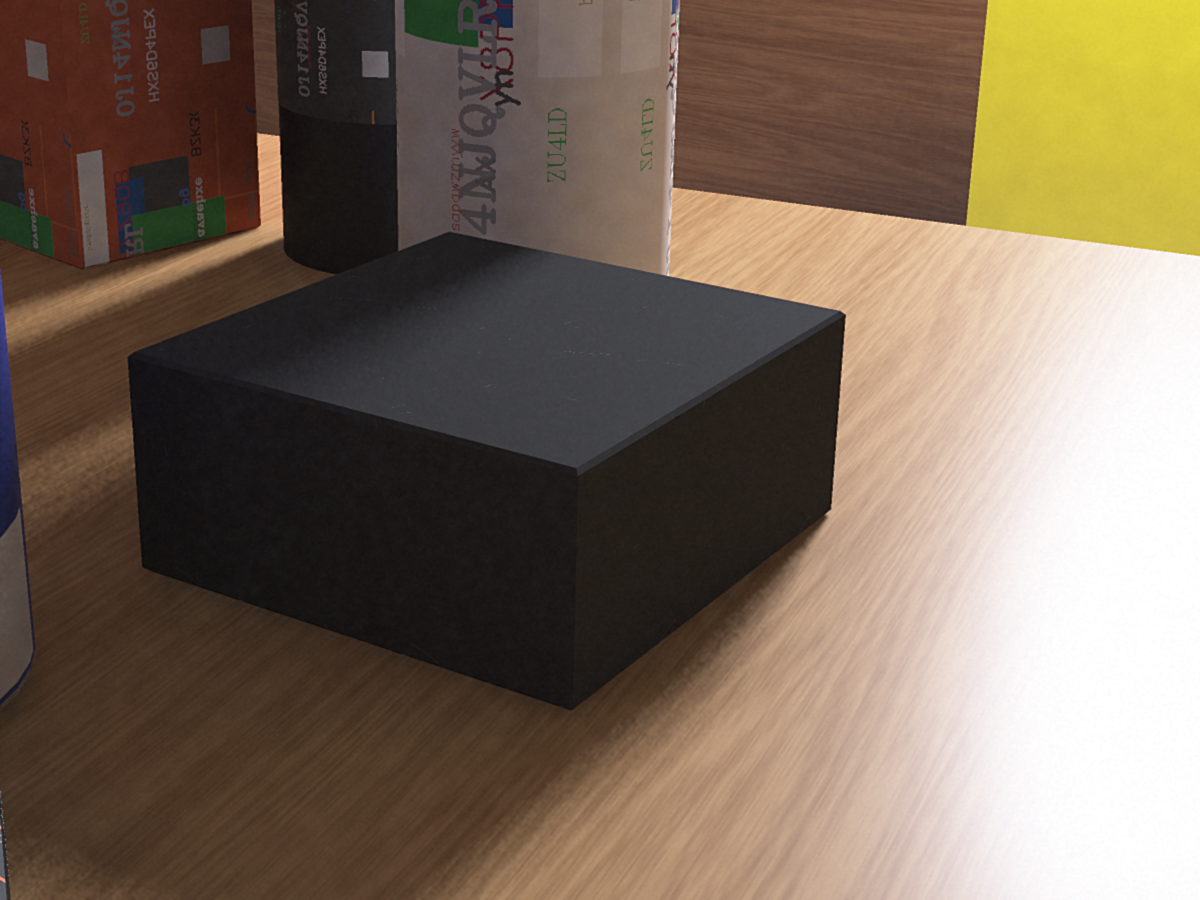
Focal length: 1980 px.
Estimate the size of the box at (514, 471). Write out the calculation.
Real size ≈ 12.3 cm
Opposite edges: (130, 393), (803, 530)
Size in pixels = √((803 − 130)² + (530 − 393)²) = 687 px
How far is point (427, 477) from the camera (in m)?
0.304
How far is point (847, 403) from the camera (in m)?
0.431
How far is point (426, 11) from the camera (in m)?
0.421
